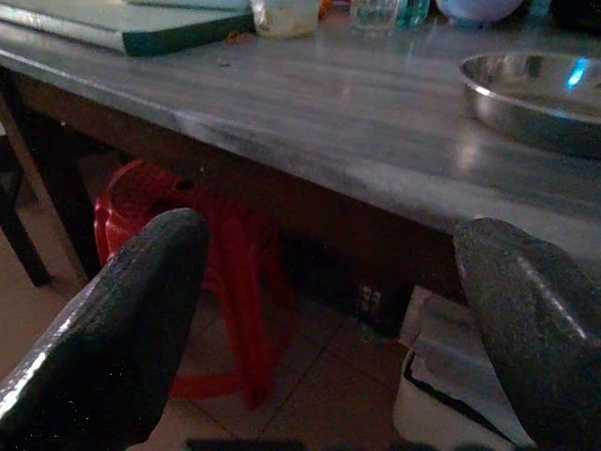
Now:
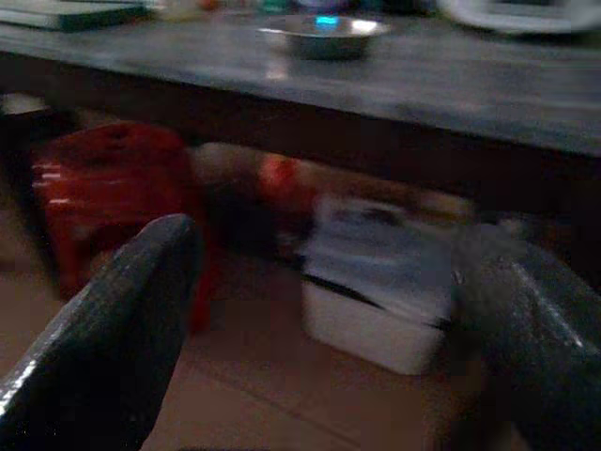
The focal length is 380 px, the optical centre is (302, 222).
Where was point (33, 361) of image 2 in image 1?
on the gripper
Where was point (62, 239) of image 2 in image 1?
hidden
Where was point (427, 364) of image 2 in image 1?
out of view
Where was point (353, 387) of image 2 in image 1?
out of view
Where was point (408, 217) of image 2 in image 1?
hidden
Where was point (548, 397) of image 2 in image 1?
on the gripper
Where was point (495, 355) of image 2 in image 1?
on the gripper
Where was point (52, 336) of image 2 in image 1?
on the gripper
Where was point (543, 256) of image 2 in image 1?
on the gripper
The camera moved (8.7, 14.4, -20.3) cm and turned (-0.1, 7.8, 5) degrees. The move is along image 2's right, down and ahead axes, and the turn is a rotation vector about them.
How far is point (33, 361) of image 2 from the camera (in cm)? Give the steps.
Match in image 1: it moves with the camera, so can't triangulate
Depth by eye ≈ 5.5 cm
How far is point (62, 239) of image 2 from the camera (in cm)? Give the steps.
Match in image 1: hidden, so can't triangulate
Depth by eye ≈ 88.2 cm
